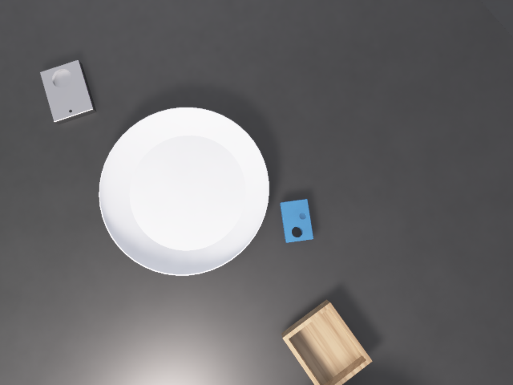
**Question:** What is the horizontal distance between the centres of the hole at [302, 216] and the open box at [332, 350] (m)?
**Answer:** 0.191

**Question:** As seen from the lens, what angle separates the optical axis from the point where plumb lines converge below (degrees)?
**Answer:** 8

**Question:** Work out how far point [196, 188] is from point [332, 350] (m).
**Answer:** 0.314

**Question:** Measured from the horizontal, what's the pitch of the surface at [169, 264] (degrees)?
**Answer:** 40

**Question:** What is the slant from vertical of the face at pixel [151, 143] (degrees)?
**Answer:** 60

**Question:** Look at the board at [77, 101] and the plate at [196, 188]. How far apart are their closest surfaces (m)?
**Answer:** 0.078

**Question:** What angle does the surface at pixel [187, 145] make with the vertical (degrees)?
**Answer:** 90

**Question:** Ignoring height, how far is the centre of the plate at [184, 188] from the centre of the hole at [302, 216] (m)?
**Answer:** 0.181

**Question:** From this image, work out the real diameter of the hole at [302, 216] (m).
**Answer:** 0.011

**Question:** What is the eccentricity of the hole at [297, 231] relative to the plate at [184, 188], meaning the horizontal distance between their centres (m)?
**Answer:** 0.180

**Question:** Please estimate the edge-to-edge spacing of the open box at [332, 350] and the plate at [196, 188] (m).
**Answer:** 0.130

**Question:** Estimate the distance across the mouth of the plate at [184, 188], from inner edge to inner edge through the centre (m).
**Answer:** 0.250

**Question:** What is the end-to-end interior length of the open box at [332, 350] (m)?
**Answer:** 0.086

